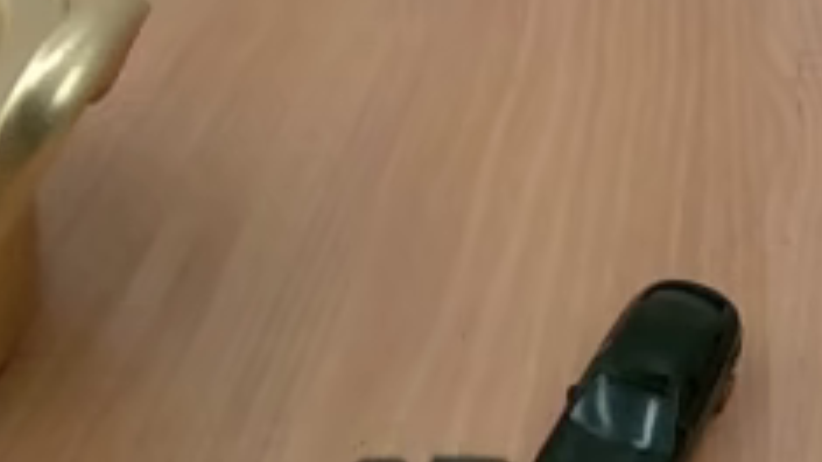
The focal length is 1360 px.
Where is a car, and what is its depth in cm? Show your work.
Position in the image: (655, 386)
Edge pixels: (581, 382), (694, 439)
Span in the image = sqrt((694 - 581)**2 + (439 - 382)**2) = 127 px
Physical span ~ 2.6 cm
Depth = focal length * physical span / span in the image = 1360 * 2.6 / 127 = 27.8 cm
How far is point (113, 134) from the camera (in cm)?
38.4
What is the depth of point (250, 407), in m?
0.298
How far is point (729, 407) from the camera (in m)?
0.303
